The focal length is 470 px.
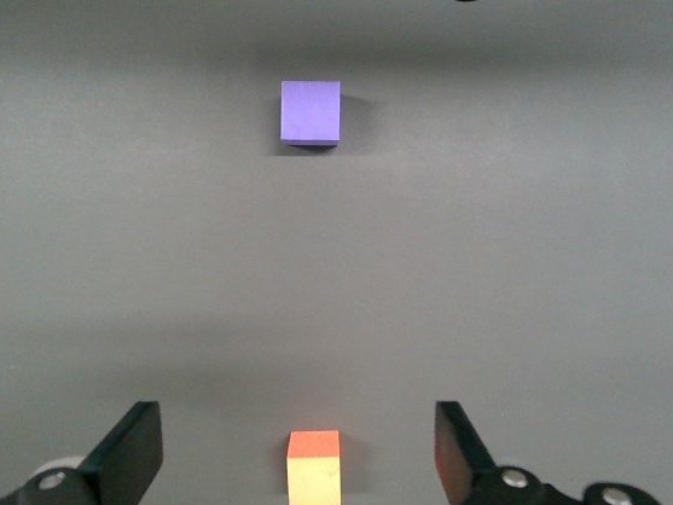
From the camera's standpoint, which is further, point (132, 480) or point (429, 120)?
point (429, 120)

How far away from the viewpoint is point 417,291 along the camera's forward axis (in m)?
0.562

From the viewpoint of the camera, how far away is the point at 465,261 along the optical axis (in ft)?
1.835

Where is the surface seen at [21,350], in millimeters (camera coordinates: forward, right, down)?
(562, -392, 122)

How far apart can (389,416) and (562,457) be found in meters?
0.225

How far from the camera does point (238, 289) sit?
0.558 metres

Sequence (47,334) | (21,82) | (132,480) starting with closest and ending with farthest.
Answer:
(132,480) → (21,82) → (47,334)

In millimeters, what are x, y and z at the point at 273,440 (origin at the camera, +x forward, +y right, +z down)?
(583, -79, 236)

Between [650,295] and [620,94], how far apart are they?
0.783 feet

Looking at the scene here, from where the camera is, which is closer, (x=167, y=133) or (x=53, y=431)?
(x=167, y=133)

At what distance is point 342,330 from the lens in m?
0.567

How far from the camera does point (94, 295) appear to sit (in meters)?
0.555

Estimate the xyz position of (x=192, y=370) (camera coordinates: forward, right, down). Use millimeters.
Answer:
(569, -177, 145)

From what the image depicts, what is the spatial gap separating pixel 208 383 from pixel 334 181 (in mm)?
291

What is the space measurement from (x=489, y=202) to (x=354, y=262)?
17.3 cm

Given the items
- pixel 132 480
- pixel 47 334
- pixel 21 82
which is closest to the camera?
pixel 132 480

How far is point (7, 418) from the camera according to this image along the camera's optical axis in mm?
573

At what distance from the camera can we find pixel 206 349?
566 millimetres

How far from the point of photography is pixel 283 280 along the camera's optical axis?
0.557 meters

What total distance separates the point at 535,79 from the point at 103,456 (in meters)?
0.564

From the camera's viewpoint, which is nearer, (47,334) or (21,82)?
(21,82)

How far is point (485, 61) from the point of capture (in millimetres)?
531

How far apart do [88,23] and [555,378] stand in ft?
2.268
